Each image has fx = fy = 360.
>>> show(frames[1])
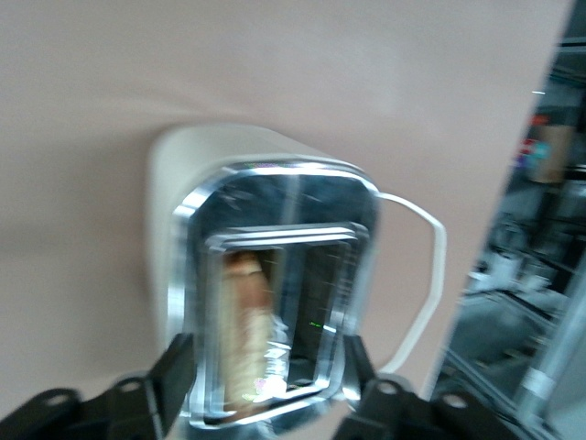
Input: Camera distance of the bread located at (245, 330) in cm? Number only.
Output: 24.2
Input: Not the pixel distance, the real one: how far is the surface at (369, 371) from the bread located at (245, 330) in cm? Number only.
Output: 13.4
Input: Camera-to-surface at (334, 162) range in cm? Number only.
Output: 24.1
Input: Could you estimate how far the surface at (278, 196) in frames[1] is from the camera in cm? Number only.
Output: 22.3
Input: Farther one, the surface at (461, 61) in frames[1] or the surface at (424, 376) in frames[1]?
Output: surface at (424, 376) in frames[1]
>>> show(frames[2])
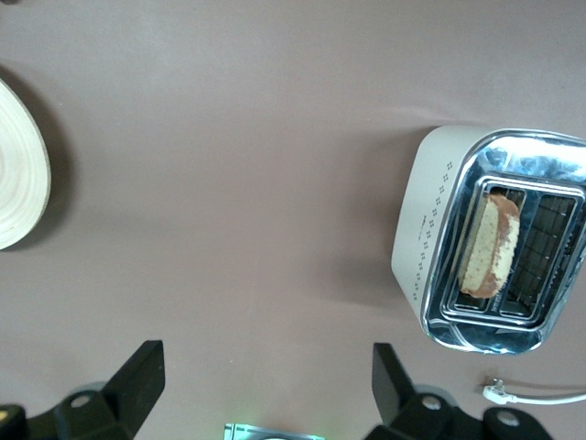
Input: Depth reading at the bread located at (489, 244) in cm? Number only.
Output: 35.2
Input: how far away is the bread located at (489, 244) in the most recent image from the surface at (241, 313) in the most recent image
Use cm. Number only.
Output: 39.9
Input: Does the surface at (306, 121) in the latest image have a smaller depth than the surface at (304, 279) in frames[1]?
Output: No.
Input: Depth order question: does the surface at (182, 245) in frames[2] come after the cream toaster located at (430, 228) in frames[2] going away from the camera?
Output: Yes.
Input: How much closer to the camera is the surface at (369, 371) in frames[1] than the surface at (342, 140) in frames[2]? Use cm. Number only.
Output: 39.0
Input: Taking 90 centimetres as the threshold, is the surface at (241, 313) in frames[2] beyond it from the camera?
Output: No.
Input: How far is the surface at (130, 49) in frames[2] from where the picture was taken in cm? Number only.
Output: 48.9
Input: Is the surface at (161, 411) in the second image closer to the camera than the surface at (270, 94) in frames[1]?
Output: No.
